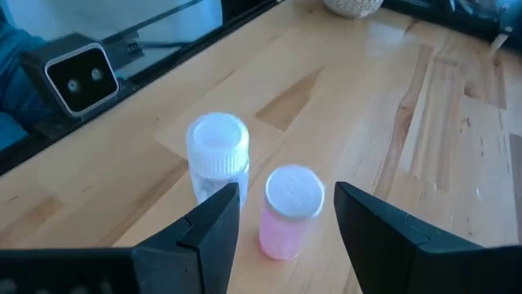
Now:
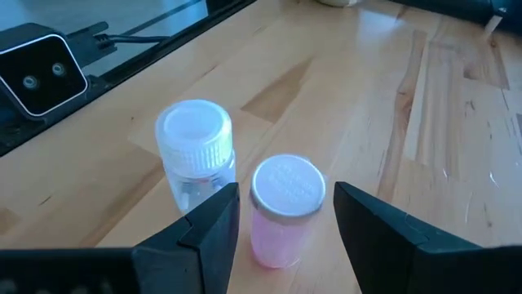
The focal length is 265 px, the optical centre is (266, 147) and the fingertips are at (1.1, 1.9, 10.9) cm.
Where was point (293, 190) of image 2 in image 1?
[298, 196]
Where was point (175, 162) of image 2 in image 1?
[201, 166]
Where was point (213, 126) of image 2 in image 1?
[233, 138]
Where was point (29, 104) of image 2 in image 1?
[70, 104]
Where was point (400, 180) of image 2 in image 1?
[394, 191]
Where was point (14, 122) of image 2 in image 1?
[54, 118]
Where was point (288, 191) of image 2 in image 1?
[293, 196]
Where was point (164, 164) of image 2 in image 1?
[189, 166]
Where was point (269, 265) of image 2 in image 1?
[274, 256]
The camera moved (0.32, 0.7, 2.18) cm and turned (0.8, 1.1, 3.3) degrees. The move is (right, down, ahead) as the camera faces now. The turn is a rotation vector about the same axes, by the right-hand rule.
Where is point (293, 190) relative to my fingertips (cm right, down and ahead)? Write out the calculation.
In image 1: (298, 196)
Lens distortion: small
With the camera's turn undone = (298, 196) rotated by (-0.8, -1.1, -3.3) degrees = (296, 198)
Shift in y = 198 - 190 = 8 px, too small to triangulate
Depth ≈ 9.2 cm
Right of the camera = (x - centre x) × depth / focal length = (293 - 266) × 9.2 / 265 = 0.9 cm
Down from the camera = (y - centre y) × depth / focal length = (190 - 147) × 9.2 / 265 = 1.5 cm
From the fingertips = (right, down, depth) - fingertips = (0.9, 1.5, 9.2) - (1.1, 1.9, 10.9) = (-0.2, -0.4, -1.7) cm
Would closing now pinch that exact spot? yes
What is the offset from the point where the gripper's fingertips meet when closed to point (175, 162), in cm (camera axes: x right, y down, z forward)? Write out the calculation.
In image 1: (201, 166)
Lens distortion: small
With the camera's turn undone = (201, 166) rotated by (-0.8, -1.1, -3.3) degrees = (197, 174)
Shift in x = 197 - 175 = 22 px
Pixels from centre = 197 - 266 = -69 px
Depth = (focal length × move right - pixels from centre × move ahead) / shift = (265 × 0.32 - (-69) × 2.18) / 22 = (84.8 - (-150.42)) / 22 = 235.22 / 22 = 10.7 cm
Right of the camera = (x - centre x) × depth / focal length = (175 - 266) × 10.7 / 265 = -3.7 cm
Down from the camera = (y - centre y) × depth / focal length = (162 - 147) × 10.7 / 265 = 0.6 cm
From the fingertips = (right, down, depth) - fingertips = (-3.7, 0.6, 10.7) - (1.1, 1.9, 10.9) = (-4.8, -1.3, -0.2) cm
Would closing now pinch that exact spot? maybe
